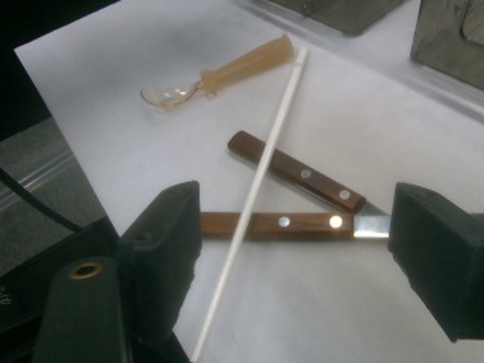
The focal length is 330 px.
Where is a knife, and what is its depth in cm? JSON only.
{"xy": [363, 223], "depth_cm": 17.3}
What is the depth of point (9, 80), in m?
1.068
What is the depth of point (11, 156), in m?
1.240
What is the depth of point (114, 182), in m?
0.232
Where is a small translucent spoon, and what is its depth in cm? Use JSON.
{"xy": [274, 52], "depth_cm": 26.7}
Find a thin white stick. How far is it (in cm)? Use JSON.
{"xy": [286, 100], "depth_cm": 24.2}
